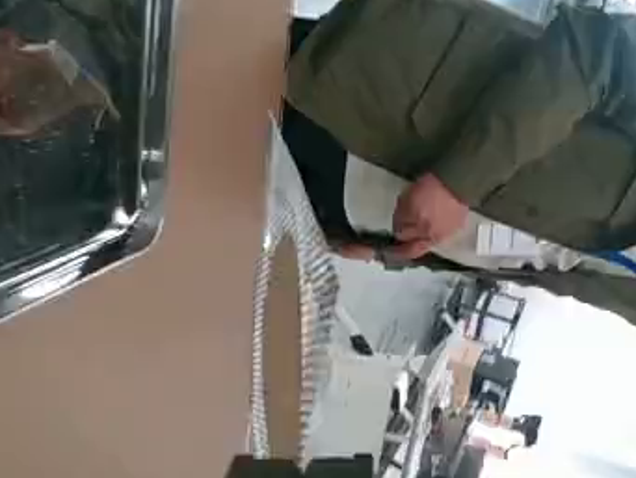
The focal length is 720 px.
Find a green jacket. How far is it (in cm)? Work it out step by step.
Position in the image: (592, 129)
Edge pixels: (546, 239), (593, 11)
Span in pixels = √((593 − 546)² + (239 − 11)²) = 233 px
Actual span ≈ 28.5 cm
Distance = focal length × actual span ÷ span in pixels = 720 × 28.5 ÷ 233 = 88.1 cm
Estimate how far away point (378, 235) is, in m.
1.093
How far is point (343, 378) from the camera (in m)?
2.713
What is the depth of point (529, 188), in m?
0.900
